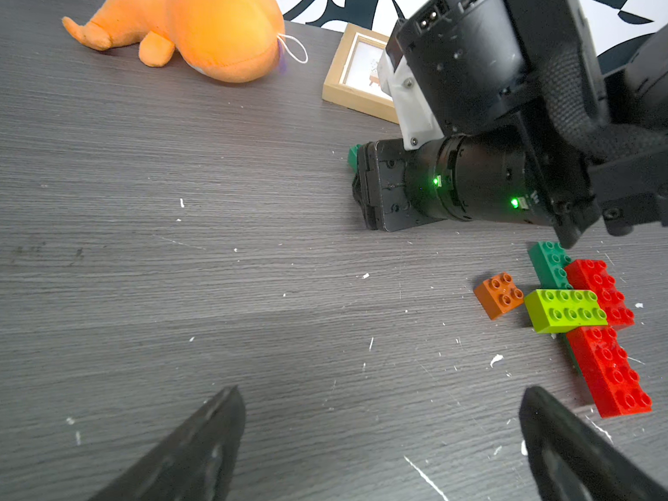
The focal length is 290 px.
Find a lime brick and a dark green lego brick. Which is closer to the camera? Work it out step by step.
Lime brick: at (560, 310), depth ≈ 25.3 cm
Dark green lego brick: at (548, 256), depth ≈ 31.3 cm
Comparison: 25.3 < 31.3
Closer: lime brick
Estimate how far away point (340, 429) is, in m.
0.198
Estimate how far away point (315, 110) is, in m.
0.377
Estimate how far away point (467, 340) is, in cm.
25.7
